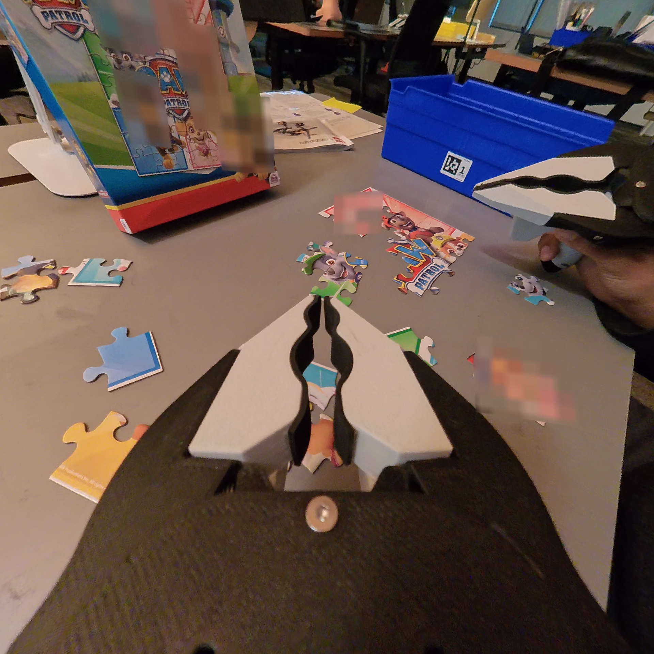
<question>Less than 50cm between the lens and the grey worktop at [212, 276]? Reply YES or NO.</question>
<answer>YES.</answer>
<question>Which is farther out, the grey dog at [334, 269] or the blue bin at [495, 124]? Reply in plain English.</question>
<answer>Of the grey dog at [334, 269] and the blue bin at [495, 124], the camera is farther from the blue bin.</answer>
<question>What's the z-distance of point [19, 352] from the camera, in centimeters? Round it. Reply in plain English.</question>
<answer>Point [19, 352] appears at a camera distance of 18cm.</answer>
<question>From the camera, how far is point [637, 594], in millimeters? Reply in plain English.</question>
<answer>From where the picture was taken, point [637, 594] is about 149mm away.</answer>
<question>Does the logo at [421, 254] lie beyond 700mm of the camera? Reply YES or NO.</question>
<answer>NO.</answer>
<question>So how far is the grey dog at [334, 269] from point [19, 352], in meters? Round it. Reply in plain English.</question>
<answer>From the grey dog at [334, 269] to point [19, 352] it is 0.24m.</answer>
